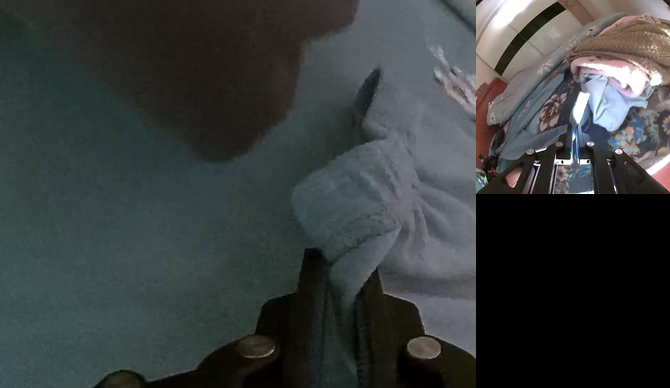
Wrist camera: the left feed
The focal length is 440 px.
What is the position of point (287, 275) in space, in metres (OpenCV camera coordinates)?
(0.021, 0.036, 0.192)

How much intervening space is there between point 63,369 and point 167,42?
0.372 ft

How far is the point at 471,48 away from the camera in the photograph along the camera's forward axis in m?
0.46

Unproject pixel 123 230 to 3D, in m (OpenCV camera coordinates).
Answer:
(-0.045, 0.015, 0.168)

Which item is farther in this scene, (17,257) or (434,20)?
(434,20)

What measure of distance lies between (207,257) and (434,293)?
0.11 meters

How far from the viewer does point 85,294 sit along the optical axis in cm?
15.0

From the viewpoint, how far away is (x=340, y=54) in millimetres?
306

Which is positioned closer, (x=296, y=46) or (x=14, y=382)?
(x=14, y=382)

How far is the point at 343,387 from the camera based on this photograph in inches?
6.57

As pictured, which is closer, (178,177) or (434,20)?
(178,177)

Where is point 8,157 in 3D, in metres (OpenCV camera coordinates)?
(-0.093, -0.012, 0.159)

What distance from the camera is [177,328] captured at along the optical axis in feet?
0.52

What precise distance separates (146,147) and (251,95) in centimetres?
6.4

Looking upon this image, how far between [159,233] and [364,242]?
8.8cm

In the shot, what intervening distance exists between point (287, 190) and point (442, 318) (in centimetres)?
9.8

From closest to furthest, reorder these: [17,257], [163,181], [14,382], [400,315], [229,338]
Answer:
[400,315] < [14,382] < [17,257] < [229,338] < [163,181]

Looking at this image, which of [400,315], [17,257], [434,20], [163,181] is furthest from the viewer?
[434,20]

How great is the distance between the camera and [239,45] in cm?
14.1

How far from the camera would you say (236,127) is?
0.15 metres

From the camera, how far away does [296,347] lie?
0.276 ft

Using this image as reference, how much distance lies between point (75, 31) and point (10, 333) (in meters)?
0.10

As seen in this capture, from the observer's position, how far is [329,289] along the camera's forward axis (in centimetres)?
11.1
